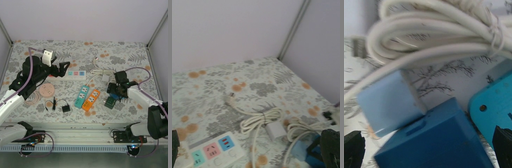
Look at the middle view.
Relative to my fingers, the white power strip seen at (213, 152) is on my left.
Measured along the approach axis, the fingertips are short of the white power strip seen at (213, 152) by 19.3 cm.
